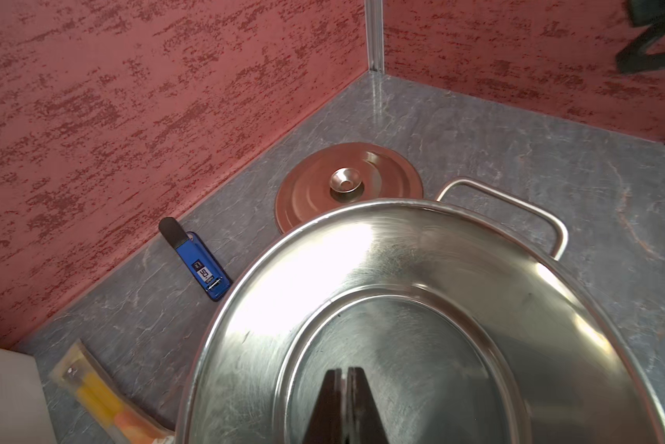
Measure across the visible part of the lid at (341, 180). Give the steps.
Actual size ≈ 25.8 cm
Edges: (276, 197), (410, 163)
Apparent size = √((410 − 276)² + (197 − 163)²) = 138 px
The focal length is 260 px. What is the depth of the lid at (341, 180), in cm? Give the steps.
Distance = focal length × actual size ÷ apparent size = 260 × 25.8 ÷ 138 = 48.6 cm
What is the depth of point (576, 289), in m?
0.169
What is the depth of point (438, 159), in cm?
49.7
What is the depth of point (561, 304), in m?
0.179
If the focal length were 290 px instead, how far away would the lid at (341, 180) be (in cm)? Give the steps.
Distance = focal length × actual size ÷ apparent size = 290 × 25.8 ÷ 138 = 54.2 cm
